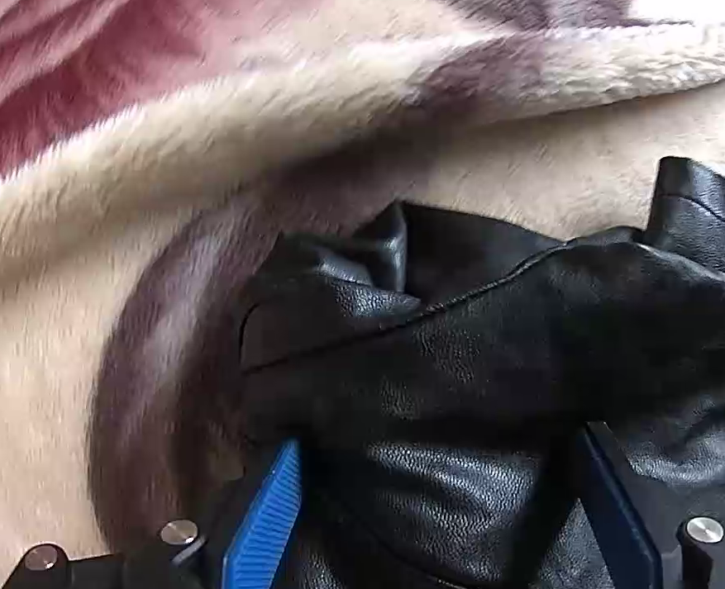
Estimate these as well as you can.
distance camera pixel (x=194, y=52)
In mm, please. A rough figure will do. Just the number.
172

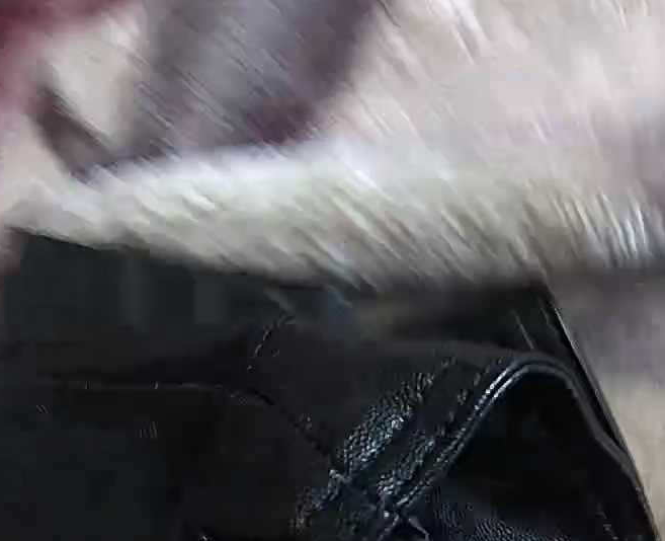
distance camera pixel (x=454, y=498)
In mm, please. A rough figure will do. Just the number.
113

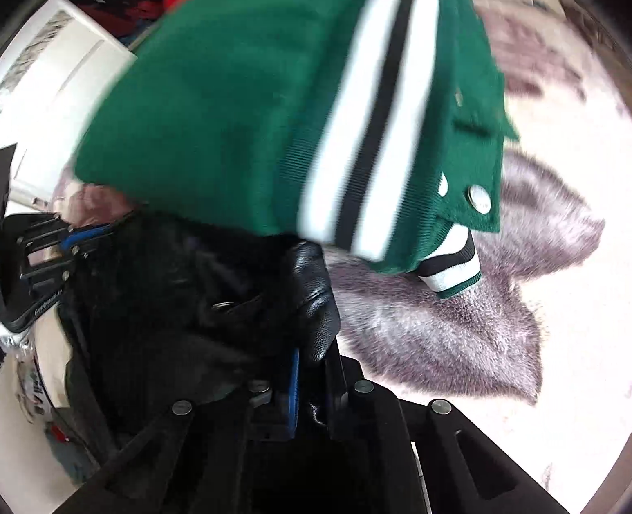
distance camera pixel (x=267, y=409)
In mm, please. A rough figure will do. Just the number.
68

